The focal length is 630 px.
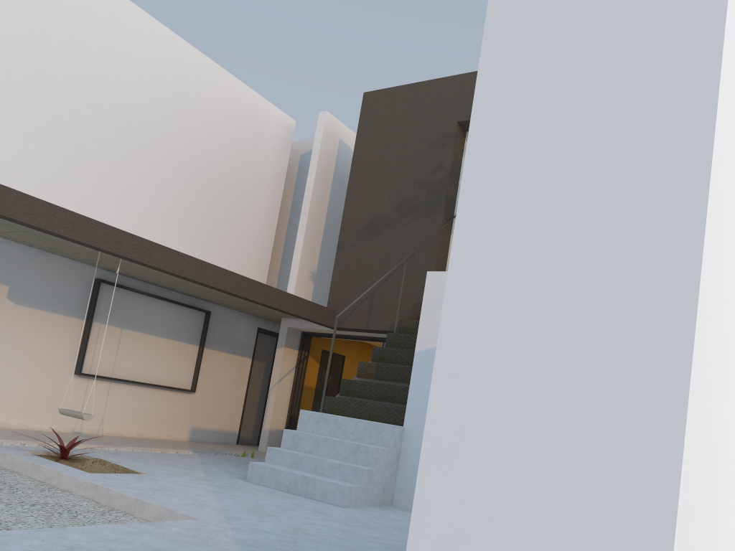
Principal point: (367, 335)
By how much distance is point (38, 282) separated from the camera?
776 cm

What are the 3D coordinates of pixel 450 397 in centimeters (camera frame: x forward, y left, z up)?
(130, -17, -13)

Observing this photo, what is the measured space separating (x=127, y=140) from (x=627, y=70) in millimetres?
8582

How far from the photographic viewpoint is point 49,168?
7776 mm

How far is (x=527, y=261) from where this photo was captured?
1263 millimetres

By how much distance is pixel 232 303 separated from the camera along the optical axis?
966 cm

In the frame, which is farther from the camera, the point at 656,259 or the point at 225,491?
the point at 225,491

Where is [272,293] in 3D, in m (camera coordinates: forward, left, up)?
(8.33, 1.25, 0.55)

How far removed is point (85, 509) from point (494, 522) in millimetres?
3680

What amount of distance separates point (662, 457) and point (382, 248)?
8244 millimetres

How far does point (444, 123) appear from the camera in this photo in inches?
354

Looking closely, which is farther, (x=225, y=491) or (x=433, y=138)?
(x=433, y=138)

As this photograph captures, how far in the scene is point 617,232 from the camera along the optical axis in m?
1.18

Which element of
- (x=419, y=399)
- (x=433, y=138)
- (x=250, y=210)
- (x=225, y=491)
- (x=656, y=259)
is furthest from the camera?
(x=250, y=210)

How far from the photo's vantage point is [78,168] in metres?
8.09

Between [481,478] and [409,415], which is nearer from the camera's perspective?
[481,478]

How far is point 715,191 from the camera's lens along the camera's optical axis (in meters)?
1.17

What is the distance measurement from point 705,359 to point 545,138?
0.54 m

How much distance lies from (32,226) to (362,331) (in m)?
4.78

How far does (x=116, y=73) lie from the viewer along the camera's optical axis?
8435 millimetres

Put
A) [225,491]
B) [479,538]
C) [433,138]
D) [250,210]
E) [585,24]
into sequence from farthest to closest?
[250,210]
[433,138]
[225,491]
[585,24]
[479,538]

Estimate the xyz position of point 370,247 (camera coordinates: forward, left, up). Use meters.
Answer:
(9.29, -0.05, 1.28)

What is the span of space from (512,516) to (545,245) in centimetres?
52
